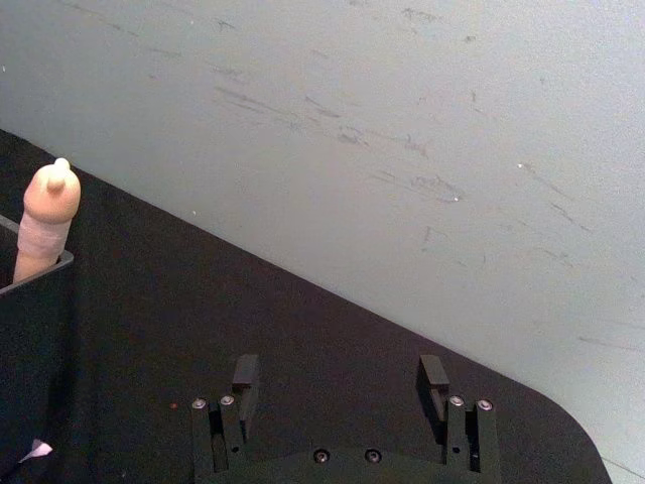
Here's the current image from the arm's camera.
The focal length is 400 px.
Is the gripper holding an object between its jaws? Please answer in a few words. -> No, it is not.
Ranking the spot at pixel <292, 442> and the point located at <47, 218> by distance from the camera, which comes out farther? -> the spot at pixel <292, 442>
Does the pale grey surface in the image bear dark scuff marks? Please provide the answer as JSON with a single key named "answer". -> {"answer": "yes"}
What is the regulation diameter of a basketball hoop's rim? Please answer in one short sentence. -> The rim of a regulation basketball hoop is 18 inches (about 46 centimetres) in diameter.
Camera distance of the spot at pixel <574, 248> (centimetres)? A rough figure will do. -> 37 centimetres
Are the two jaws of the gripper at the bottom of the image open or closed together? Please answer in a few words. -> They are open.
Give the depth of the spot at pixel <527, 67> relative to the camera. (in centimetres) A rough figure will do. -> 33 centimetres
